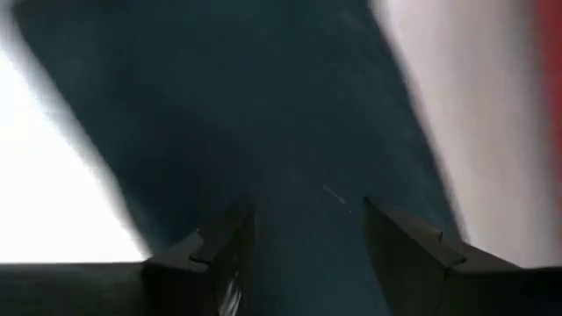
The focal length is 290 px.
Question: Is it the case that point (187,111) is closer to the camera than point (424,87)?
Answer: yes

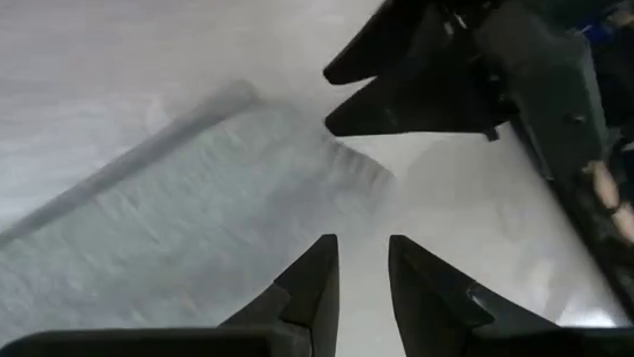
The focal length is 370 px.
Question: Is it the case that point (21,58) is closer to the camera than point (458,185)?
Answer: yes

